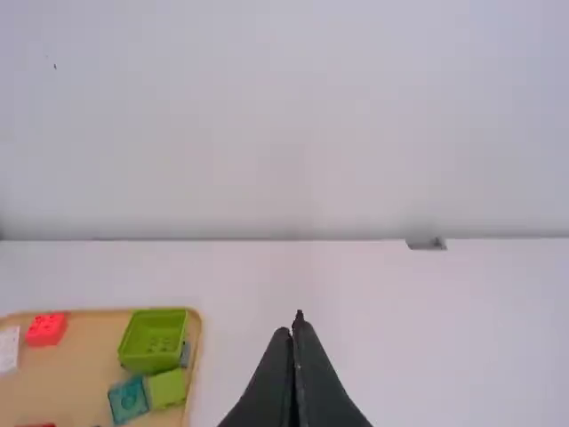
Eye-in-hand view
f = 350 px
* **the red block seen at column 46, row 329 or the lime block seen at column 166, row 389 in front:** the lime block
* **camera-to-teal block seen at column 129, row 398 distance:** 344 millimeters
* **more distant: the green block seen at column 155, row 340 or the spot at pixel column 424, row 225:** the spot at pixel column 424, row 225
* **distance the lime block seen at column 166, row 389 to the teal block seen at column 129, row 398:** 38 millimeters
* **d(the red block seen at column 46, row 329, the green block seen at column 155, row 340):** 139 millimeters
